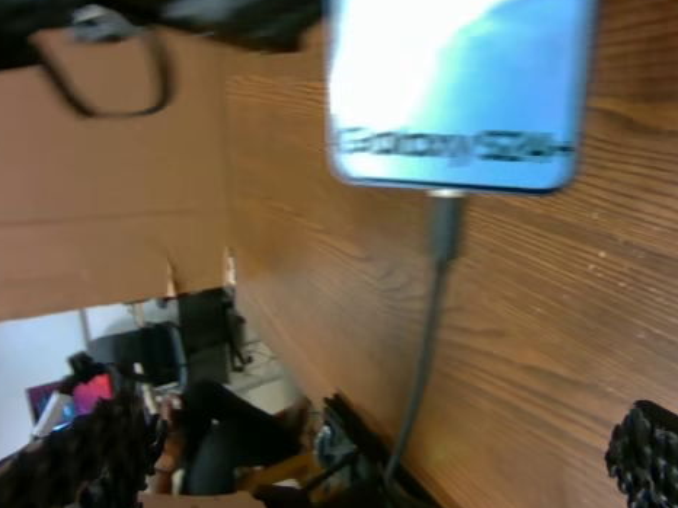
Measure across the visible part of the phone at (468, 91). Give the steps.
Physical span ~ 7.6 cm
Edges: (329, 91), (584, 91)
Span in the image = 584 - 329 = 255 px
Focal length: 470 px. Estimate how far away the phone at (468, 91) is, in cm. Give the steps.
Distance = focal length * physical span / span in the image = 470 * 7.6 / 255 = 14.0 cm
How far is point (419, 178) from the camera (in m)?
0.147
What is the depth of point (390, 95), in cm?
14.5
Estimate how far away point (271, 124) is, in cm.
63.4
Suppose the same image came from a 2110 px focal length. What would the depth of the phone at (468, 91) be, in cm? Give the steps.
Distance = focal length * physical span / span in the image = 2110 * 7.6 / 255 = 62.9 cm
